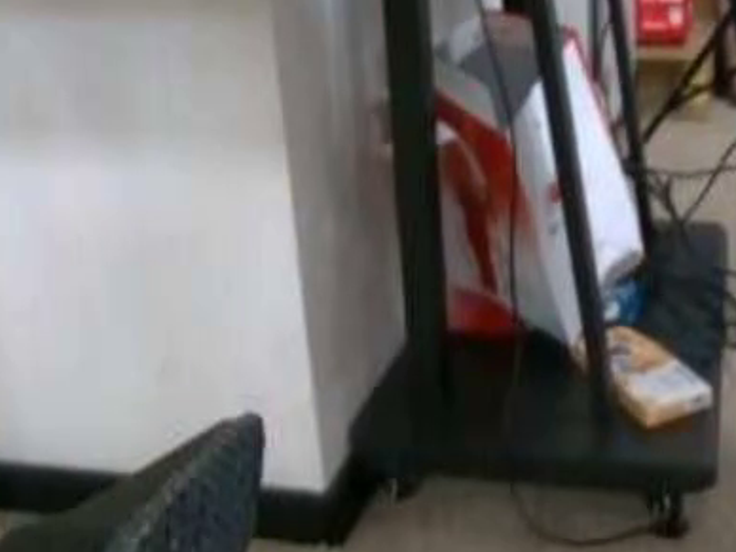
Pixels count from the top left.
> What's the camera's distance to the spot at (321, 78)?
Approx. 987 mm.
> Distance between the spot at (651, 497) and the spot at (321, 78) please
Approx. 490 mm.
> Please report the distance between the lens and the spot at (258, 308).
Approx. 983 mm.
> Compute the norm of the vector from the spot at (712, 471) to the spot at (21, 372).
Approx. 767 mm.
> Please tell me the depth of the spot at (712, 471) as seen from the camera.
Approx. 914 mm.
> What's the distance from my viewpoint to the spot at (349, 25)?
Approx. 1049 mm.
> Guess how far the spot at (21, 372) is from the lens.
Approx. 1117 mm.
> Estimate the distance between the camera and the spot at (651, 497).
Approx. 984 mm.
